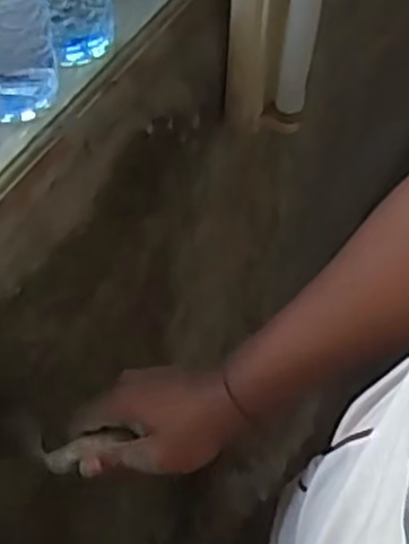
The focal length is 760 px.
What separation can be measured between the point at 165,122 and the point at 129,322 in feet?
0.694

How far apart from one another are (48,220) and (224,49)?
221 millimetres

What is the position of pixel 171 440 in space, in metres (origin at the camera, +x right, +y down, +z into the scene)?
(-0.025, 0.119, 0.541)

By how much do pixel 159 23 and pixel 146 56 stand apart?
2.9cm

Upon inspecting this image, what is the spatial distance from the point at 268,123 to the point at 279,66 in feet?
0.178

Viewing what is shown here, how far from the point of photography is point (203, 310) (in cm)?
93.1

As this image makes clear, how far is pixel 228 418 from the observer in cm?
55.1

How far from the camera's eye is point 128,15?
21.90 inches

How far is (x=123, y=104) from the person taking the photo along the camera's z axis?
564mm

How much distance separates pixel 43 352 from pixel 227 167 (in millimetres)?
300

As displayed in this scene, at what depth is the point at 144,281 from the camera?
2.387ft

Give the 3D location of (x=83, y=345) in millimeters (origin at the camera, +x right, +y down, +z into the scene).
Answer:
(-108, 65, 660)

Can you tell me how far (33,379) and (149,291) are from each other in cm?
18.0

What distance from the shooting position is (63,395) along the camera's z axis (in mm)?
684

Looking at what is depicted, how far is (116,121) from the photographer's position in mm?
567

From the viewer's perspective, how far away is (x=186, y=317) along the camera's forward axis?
0.890m

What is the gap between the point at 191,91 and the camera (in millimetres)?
629

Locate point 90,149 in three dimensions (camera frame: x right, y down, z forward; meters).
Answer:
(-0.086, -0.092, 0.557)
